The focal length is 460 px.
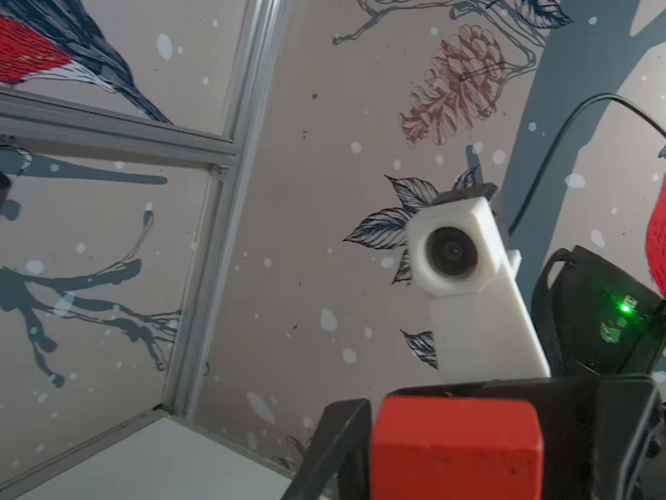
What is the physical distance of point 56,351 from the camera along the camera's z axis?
0.680 metres

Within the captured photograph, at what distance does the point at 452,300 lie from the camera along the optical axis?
0.615ft

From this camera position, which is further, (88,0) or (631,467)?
(88,0)

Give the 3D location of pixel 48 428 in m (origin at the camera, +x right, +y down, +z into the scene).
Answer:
(-0.353, 0.221, 0.704)

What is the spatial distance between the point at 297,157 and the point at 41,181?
304 mm

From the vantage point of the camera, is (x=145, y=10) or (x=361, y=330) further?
(x=361, y=330)

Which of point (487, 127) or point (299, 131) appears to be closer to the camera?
point (487, 127)

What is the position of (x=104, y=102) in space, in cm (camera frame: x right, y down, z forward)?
(-24.4, -15.3, 62.5)

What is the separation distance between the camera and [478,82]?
60.3 cm

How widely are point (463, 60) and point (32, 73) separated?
463mm

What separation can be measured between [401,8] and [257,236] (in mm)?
387

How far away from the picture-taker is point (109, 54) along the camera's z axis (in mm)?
612

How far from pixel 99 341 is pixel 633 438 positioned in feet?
2.395

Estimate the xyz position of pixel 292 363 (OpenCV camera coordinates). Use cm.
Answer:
(-5.8, 17.6, 79.4)

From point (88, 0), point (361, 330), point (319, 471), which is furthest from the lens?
point (361, 330)

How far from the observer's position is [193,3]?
677mm

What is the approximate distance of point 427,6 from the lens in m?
0.632

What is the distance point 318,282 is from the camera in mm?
755

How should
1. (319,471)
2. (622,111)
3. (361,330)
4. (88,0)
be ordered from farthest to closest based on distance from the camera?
(361,330) > (88,0) > (622,111) > (319,471)

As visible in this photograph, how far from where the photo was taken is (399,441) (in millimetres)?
75

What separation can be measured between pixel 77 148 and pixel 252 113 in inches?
9.51

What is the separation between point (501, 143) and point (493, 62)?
9.7cm

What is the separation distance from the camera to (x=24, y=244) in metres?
0.607
